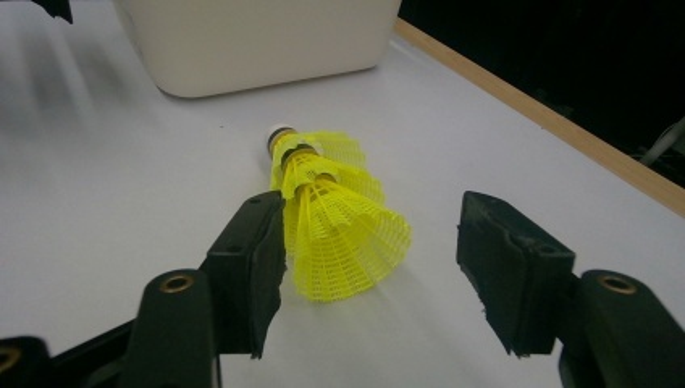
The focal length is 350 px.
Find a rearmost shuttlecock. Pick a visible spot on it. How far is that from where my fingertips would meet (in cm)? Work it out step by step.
Where the fingertips would meet: pixel (369, 214), depth: about 11.2 cm
Rearmost shuttlecock: pixel (346, 235), depth: about 20.5 cm
Forward = object depth - fingertip depth = 20.5 - 11.2 = 9.3 cm
Right of the fingertips: about -0.6 cm
Down from the fingertips: about 1.8 cm
Distance = sqrt(forward^2 + right^2 + down^2) = sqrt(9.3^2 + (-0.6)^2 + 1.8^2) = 9.5 cm
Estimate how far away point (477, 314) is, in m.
0.20
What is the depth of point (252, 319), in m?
0.07
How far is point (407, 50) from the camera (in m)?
0.45
